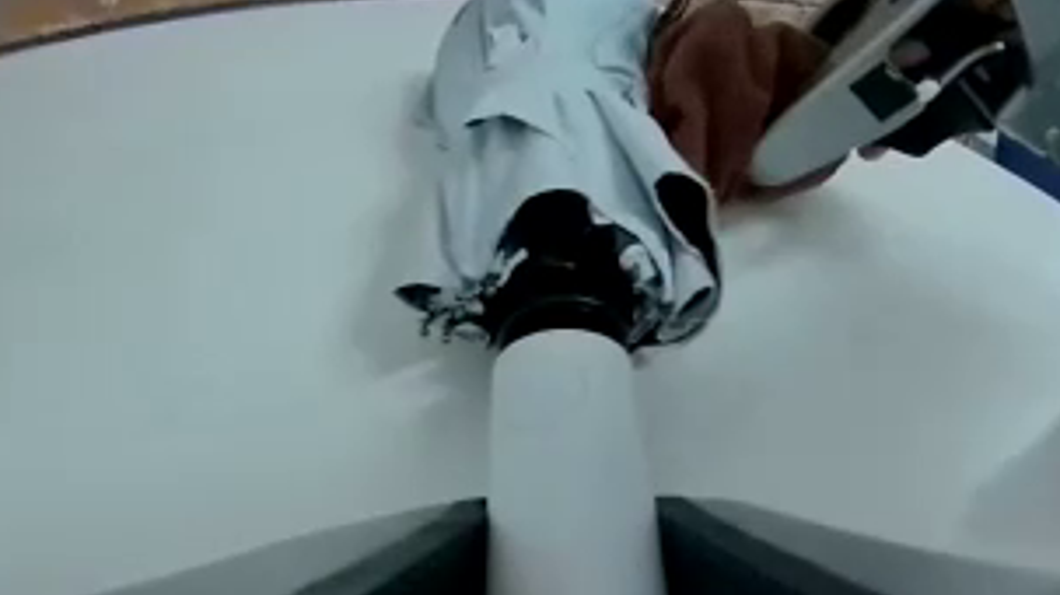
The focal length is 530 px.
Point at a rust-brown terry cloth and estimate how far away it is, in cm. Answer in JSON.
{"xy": [722, 71], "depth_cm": 19.9}
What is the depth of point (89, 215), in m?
0.18
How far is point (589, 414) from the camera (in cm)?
10.2
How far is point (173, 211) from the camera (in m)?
0.19
